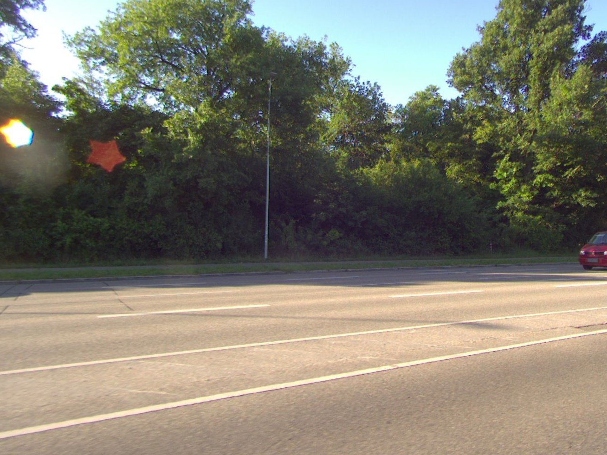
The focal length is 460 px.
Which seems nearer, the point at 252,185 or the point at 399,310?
the point at 399,310

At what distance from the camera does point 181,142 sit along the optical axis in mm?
24073

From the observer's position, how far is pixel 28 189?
20.9m

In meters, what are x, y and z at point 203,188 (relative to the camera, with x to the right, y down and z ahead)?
(-5.42, -2.03, 25.29)

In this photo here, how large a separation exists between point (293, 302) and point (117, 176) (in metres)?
18.4

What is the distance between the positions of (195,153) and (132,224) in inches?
185

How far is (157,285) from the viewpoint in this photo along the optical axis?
12.6 meters

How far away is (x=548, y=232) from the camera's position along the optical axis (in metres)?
35.5

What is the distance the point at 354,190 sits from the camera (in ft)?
96.8

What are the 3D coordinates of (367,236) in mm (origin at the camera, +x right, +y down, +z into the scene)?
(4272, 586, 30159)

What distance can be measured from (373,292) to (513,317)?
3441 mm

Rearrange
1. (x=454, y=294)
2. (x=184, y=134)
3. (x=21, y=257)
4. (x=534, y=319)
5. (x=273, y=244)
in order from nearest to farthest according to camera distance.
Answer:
1. (x=534, y=319)
2. (x=454, y=294)
3. (x=21, y=257)
4. (x=184, y=134)
5. (x=273, y=244)

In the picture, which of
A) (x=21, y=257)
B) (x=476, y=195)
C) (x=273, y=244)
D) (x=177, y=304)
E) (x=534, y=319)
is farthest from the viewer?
(x=476, y=195)

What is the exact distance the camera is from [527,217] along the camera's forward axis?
34.9 meters

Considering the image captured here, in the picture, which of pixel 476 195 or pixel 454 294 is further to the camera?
pixel 476 195

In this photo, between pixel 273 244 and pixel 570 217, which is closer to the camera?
pixel 273 244

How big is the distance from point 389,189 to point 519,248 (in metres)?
11.7

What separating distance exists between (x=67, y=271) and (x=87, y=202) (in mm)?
5901

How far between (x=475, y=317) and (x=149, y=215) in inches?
758

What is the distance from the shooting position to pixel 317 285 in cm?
1247

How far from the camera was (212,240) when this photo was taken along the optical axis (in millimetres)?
24887

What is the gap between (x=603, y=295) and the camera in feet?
33.6

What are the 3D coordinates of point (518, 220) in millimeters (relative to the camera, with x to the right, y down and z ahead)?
(17250, -531, 35542)
